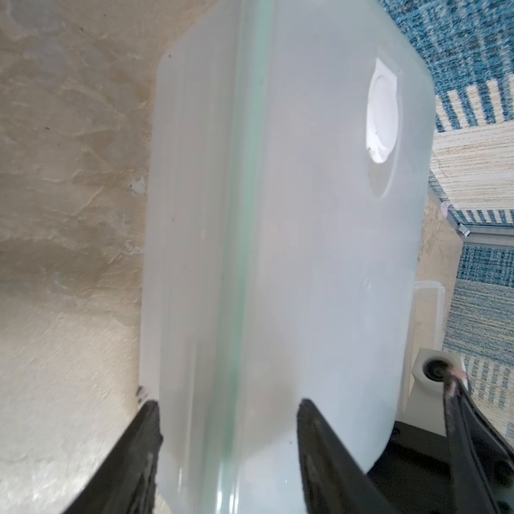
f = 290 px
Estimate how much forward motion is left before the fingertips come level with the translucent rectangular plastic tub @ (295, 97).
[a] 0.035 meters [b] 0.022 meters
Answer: [a]
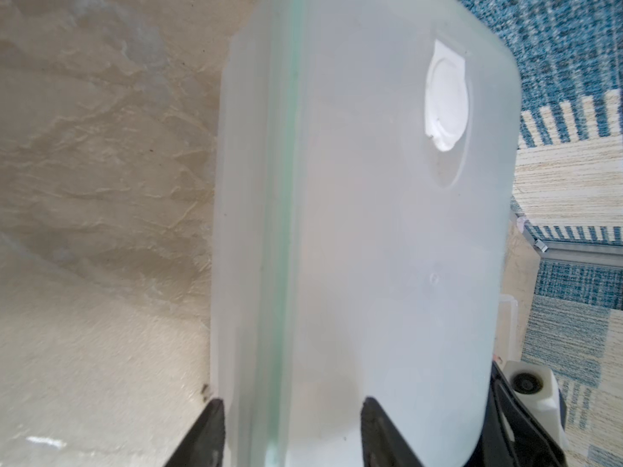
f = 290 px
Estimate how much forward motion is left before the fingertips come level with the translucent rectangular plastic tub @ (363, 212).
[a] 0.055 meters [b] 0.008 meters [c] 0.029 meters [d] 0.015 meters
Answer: [c]
